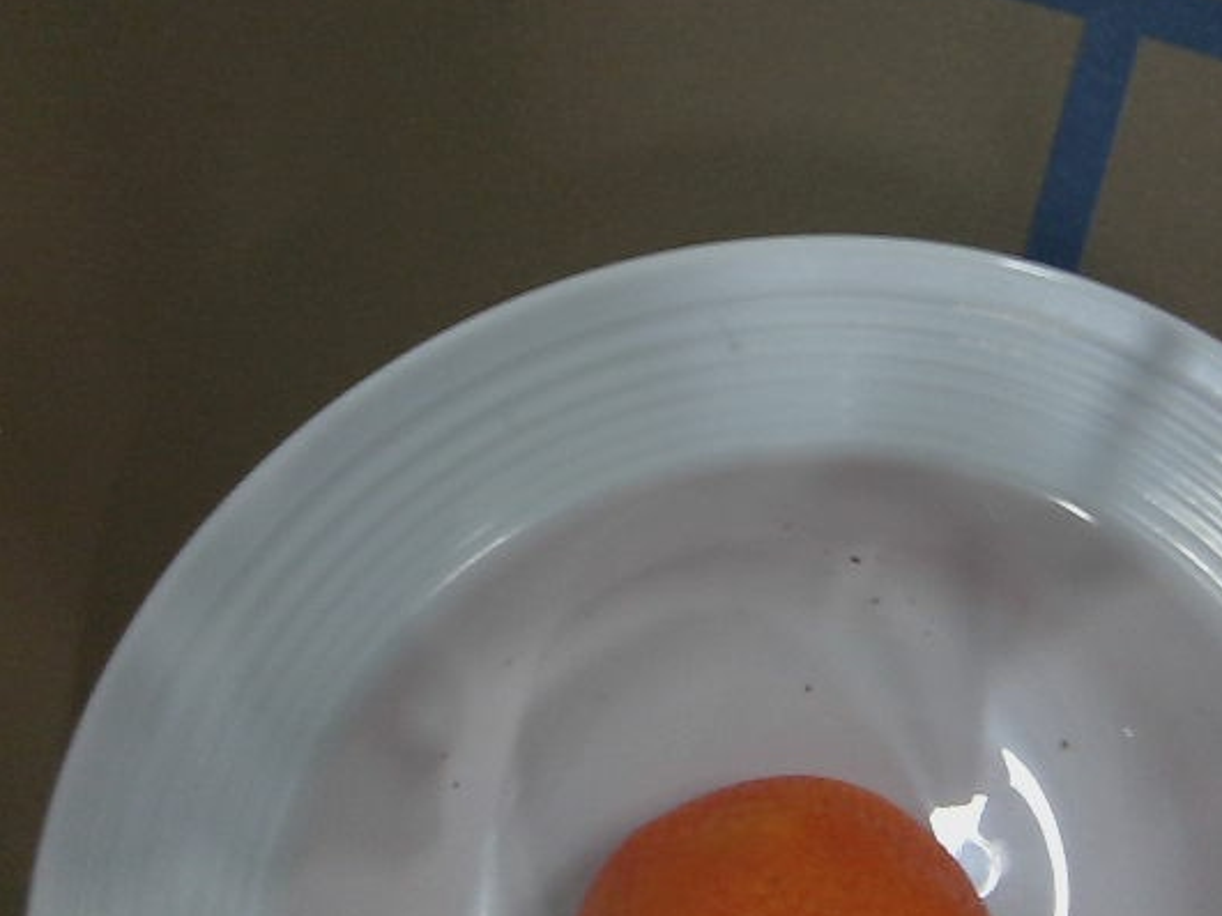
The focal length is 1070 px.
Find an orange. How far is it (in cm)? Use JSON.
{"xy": [781, 871], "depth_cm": 14.1}
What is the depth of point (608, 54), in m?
0.174
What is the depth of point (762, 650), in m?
0.171
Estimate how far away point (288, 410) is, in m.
0.173
